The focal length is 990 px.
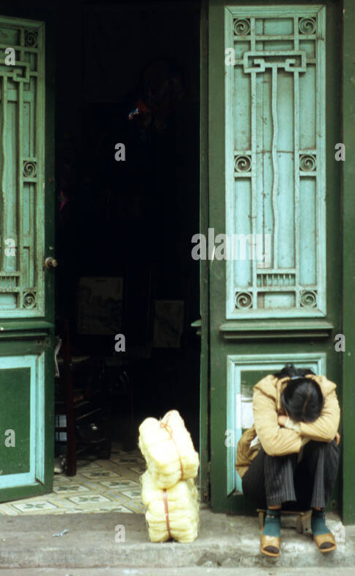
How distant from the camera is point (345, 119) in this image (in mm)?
6003

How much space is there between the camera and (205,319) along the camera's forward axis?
20.5 feet

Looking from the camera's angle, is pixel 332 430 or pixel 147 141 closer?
pixel 332 430

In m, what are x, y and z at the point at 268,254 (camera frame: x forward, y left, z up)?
(6.16, -0.56, 0.21)

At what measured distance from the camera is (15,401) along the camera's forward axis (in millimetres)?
6582

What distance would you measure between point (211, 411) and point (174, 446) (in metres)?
0.53

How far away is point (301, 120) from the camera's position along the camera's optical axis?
609 cm

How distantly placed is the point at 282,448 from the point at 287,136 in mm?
1923

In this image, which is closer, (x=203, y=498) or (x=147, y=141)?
(x=203, y=498)

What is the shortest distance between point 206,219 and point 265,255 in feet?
1.41

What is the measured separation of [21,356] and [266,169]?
6.62 feet

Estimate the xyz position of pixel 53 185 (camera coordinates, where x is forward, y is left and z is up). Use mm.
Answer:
(6727, 832, 689)

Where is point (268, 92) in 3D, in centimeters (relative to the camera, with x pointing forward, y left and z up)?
(611, -56, 120)

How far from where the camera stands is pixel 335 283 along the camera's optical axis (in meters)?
6.14

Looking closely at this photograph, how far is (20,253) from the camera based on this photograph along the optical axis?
656 centimetres

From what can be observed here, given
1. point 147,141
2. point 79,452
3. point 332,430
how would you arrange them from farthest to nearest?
point 147,141 → point 79,452 → point 332,430

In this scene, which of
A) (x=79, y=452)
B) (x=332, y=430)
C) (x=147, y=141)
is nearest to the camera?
(x=332, y=430)

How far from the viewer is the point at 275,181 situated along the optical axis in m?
6.13

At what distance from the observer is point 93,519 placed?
6.26 meters

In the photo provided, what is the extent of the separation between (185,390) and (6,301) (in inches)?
123

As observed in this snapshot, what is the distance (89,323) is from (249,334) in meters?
3.48

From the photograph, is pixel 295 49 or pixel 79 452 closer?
pixel 295 49

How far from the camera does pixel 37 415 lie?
21.9 feet
